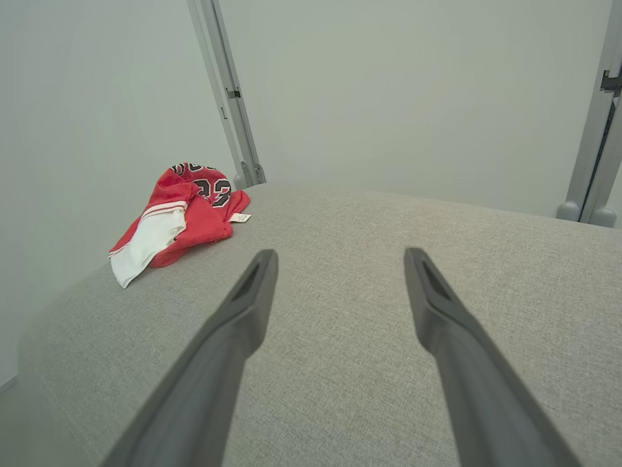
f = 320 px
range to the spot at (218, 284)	38.4 cm
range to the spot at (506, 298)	28.3 cm
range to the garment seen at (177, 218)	48.0 cm
